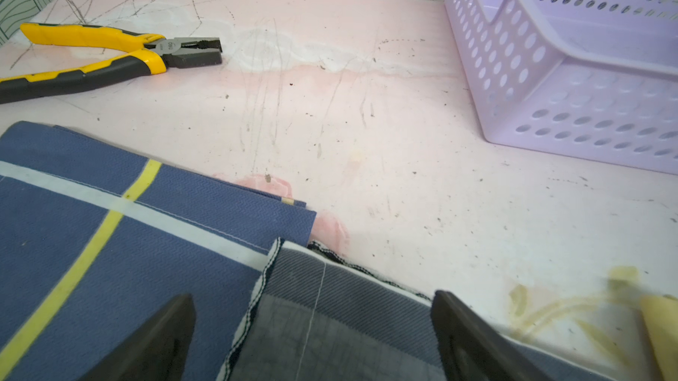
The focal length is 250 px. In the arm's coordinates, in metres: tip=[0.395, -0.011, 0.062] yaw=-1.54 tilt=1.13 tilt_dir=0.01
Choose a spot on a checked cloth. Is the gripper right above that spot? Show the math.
Checked cloth: pixel (346, 335)
Going straight down, the gripper lands at: (311, 318)
Error right in the image ≈ 0.016 m
Error up in the image ≈ -0.004 m
Image right, in the arm's axes = (cos(yaw), sin(yaw)) = (cos(-1.54), sin(-1.54)) = (0.031, -1.000)
Image up, in the arm's axes = (-sin(yaw), cos(yaw)) = (1.000, 0.031)
Move = error right × image right + error up × image up = 0.016 × (0.031, -1.000) + (-0.004) × (1.000, 0.031) = (-0.004, -0.016) m
Goal = tip + move = (0.395, -0.011) + (-0.004, -0.016) = (0.391, -0.027) m
Distance to move = √((-0.004)² + (-0.016)²) = 0.016 m
Lined up (within 0.02 m)? 0.016 < 0.02, so yes
